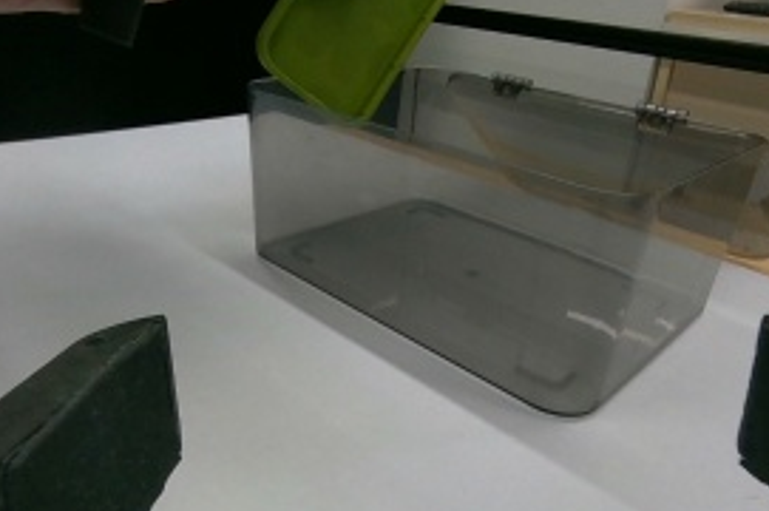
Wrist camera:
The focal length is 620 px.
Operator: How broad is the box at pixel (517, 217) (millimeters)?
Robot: roughly 248 millimeters
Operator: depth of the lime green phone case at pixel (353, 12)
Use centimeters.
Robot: Maybe 33.2 centimeters.
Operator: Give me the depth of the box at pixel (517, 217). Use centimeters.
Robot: Approximately 23.5 centimeters.
